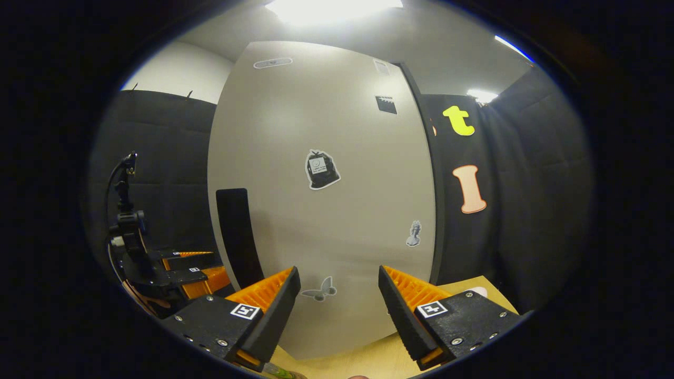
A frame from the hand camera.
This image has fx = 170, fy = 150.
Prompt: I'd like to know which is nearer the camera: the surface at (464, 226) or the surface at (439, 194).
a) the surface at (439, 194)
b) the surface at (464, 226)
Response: a

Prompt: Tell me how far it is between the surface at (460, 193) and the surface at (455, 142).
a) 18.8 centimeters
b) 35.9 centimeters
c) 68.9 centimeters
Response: b

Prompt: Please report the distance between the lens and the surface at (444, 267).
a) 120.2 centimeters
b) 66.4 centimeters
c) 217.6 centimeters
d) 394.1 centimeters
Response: b

